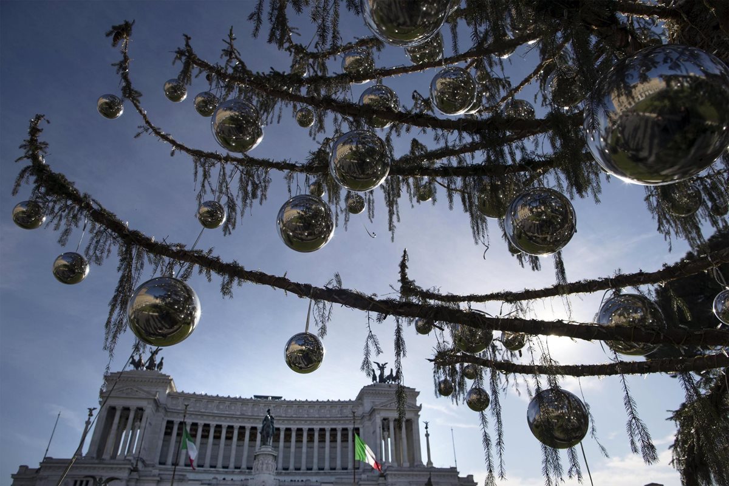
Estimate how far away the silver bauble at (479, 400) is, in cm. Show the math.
Edge pixels: (477, 386), (477, 412)
Actual span ~ 29.7 cm
Span in pixels = 412 - 386 = 26 px
Focal length ~ 430 px
Depth = focal length * actual span / span in pixels = 430 * 29.7 / 26 = 491.2 cm
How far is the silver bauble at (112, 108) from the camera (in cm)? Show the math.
Edge pixels: (96, 106), (124, 106)
Actual span ~ 30.8 cm
Span in pixels = 124 - 96 = 28 px
Depth = focal length * actual span / span in pixels = 430 * 30.8 / 28 = 473.0 cm
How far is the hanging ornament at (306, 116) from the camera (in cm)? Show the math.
Edge pixels: (305, 106), (305, 128)
Actual span ~ 22.1 cm
Span in pixels = 128 - 106 = 22 px
Depth = focal length * actual span / span in pixels = 430 * 22.1 / 22 = 432.0 cm
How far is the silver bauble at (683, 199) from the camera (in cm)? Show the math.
Edge pixels: (660, 199), (702, 199)
Actual span ~ 31.7 cm
Span in pixels = 702 - 660 = 42 px
Depth = focal length * actual span / span in pixels = 430 * 31.7 / 42 = 324.5 cm
